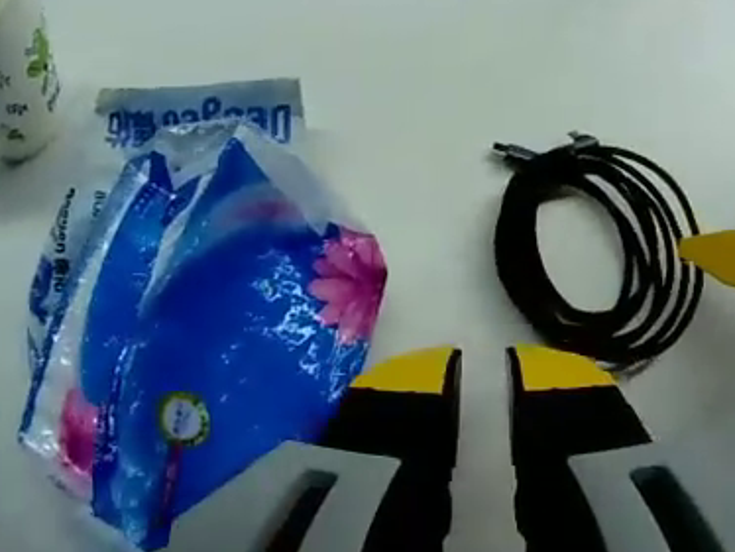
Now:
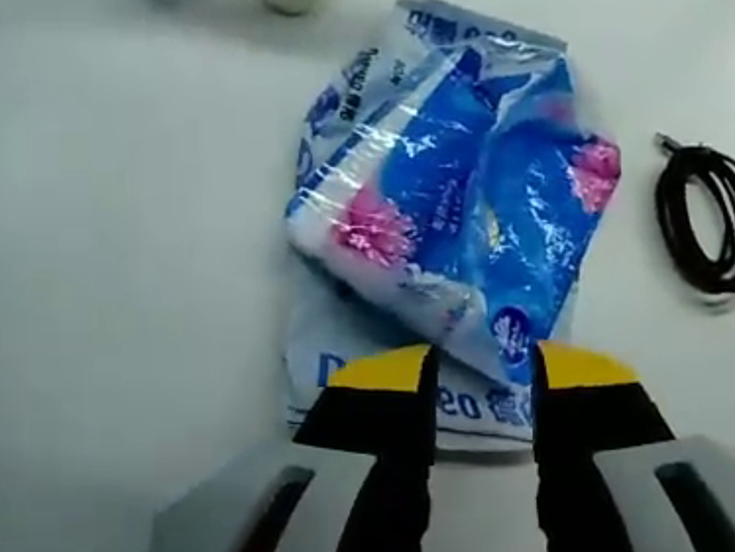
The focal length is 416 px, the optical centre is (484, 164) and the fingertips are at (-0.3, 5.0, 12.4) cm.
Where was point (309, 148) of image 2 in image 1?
[33, 341]
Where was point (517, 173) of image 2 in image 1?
[239, 309]
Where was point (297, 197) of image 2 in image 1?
[27, 412]
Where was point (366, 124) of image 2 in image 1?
[70, 295]
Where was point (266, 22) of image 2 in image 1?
[6, 179]
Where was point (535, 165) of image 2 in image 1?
[262, 291]
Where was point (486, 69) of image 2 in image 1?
[176, 174]
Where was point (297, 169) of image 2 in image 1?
[30, 373]
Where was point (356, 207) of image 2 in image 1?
[68, 413]
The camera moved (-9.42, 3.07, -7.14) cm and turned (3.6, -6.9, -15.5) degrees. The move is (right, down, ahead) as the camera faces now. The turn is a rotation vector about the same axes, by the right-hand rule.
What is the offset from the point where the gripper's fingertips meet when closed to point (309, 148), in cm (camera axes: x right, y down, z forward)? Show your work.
Match in image 1: (33, 341)
Lens distortion: too large to triangulate
Depth ≈ 15.7 cm
Right of the camera ≈ -7.0 cm
Down from the camera ≈ -0.7 cm
Offset = (right, down, depth) - fingertips = (-7.0, -0.7, 15.7) - (-0.3, 5.0, 12.4) = (-6.7, -5.7, 3.3) cm
Between the fingers? no
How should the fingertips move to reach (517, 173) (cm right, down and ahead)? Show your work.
Match in image 1: (239, 309)
Lens distortion: too large to triangulate
Depth ≈ 18.1 cm
Right of the camera = (x - centre x) × depth / focal length = (517 - 484) × 18.1 / 416 = 1.4 cm
Down from the camera = (y - centre y) × depth / focal length = (173 - 164) × 18.1 / 416 = 0.4 cm
Offset = (right, down, depth) - fingertips = (1.4, 0.4, 18.1) - (-0.3, 5.0, 12.4) = (1.7, -4.6, 5.7) cm
Between the fingers? no
